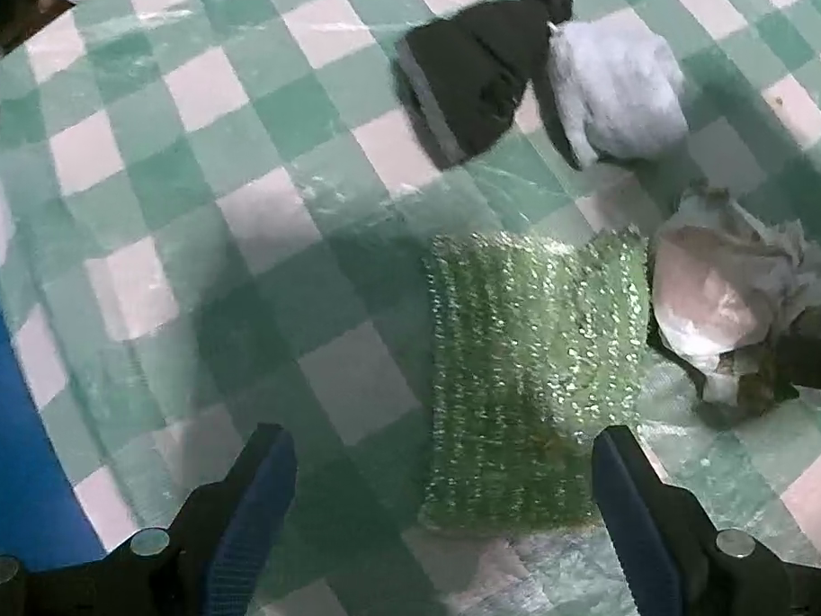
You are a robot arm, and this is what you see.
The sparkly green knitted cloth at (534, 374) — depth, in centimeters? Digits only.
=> 17.9
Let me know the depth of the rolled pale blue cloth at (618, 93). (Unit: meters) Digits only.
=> 0.176
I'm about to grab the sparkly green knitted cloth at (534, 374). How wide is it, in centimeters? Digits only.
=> 7.1
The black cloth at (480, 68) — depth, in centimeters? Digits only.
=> 17.6
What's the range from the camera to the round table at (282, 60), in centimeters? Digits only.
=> 21.3
